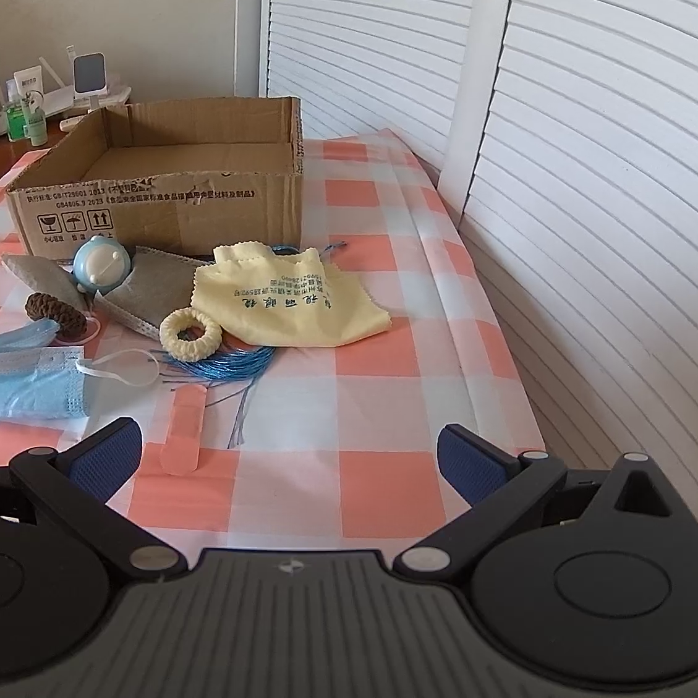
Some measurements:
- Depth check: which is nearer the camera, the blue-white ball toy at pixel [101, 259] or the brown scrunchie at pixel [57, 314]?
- the brown scrunchie
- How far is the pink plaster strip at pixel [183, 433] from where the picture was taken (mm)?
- about 252 mm
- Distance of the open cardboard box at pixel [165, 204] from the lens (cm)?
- about 33.6 cm
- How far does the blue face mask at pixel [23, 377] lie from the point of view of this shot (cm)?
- about 23.7 cm
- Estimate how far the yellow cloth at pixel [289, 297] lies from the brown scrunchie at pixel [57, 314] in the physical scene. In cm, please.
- about 15.8 cm
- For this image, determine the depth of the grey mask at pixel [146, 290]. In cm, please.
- about 32.1 cm
